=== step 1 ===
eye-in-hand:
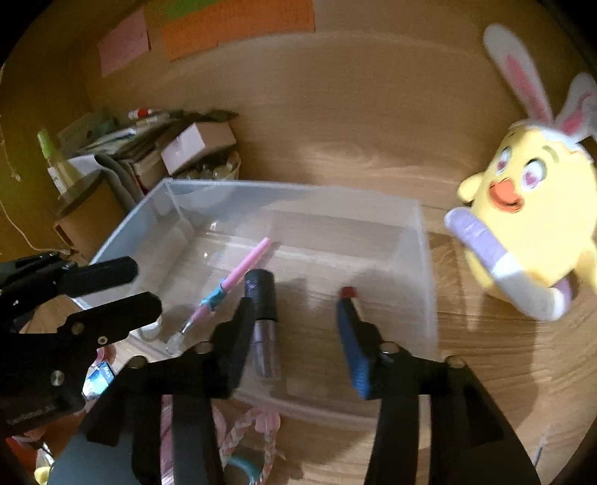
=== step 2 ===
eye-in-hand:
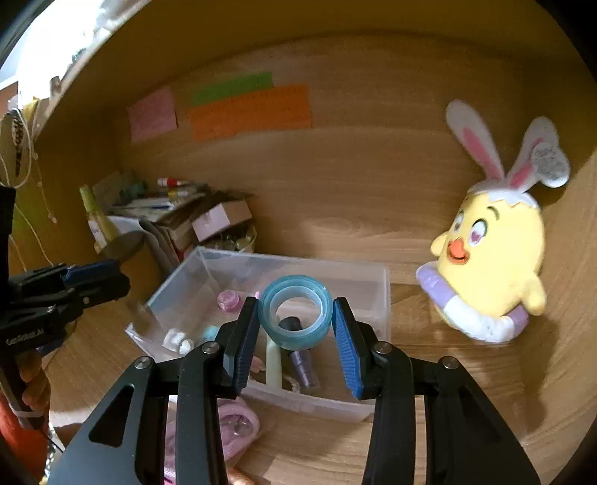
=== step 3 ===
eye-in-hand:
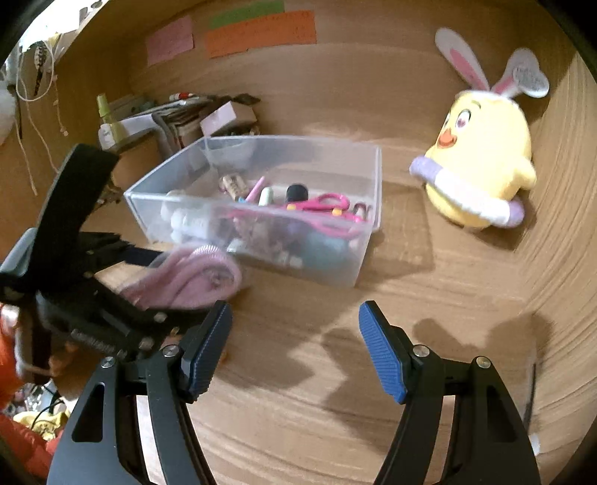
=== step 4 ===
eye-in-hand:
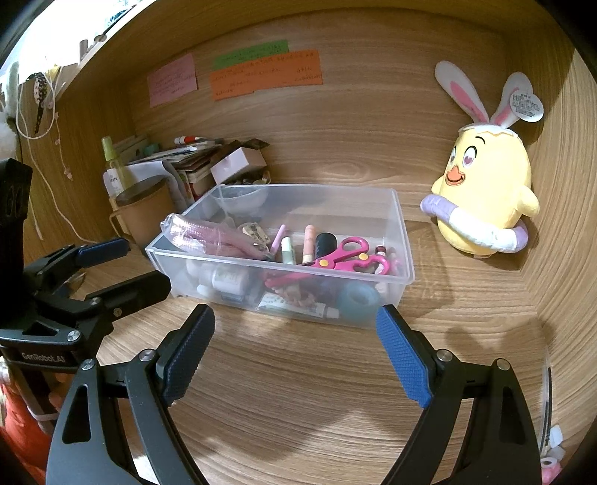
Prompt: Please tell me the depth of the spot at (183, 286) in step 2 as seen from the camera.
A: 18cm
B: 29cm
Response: B

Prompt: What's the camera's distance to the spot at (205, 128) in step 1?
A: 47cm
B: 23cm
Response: B

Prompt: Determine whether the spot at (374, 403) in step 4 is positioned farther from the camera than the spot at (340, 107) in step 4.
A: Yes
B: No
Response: B

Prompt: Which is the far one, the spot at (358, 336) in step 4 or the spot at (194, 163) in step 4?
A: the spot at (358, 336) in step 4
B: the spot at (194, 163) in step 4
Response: B

